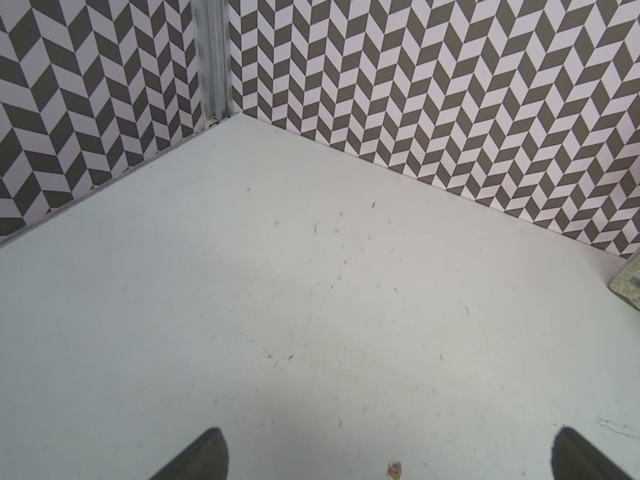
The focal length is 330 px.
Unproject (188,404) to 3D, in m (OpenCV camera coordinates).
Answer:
(-0.081, 0.099, 0.223)

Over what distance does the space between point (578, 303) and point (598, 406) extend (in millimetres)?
131

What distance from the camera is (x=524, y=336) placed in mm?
291

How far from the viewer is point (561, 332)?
0.982 ft

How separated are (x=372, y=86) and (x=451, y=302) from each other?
0.306m

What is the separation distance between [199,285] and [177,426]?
106mm

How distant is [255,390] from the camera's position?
0.232 meters

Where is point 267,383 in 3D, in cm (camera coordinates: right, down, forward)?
(-3.5, 9.6, 23.7)

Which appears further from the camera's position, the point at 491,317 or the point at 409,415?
the point at 491,317

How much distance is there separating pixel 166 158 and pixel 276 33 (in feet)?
0.734

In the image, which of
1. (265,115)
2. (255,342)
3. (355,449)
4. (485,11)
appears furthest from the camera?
(265,115)

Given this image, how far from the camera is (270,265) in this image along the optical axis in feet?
1.052

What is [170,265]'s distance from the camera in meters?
0.307

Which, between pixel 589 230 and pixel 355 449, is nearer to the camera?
pixel 355 449

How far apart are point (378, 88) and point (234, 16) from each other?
0.217m

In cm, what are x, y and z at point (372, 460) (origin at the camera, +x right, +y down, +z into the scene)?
(3.4, 13.5, 20.3)

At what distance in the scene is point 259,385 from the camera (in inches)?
9.24

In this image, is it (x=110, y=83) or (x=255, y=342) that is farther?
(x=110, y=83)

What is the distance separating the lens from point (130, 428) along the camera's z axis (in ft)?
0.695

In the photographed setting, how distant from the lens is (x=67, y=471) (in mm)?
196

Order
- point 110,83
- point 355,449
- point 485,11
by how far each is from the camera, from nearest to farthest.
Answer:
point 355,449
point 485,11
point 110,83

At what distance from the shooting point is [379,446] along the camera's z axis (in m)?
0.210

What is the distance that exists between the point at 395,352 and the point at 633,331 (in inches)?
11.83
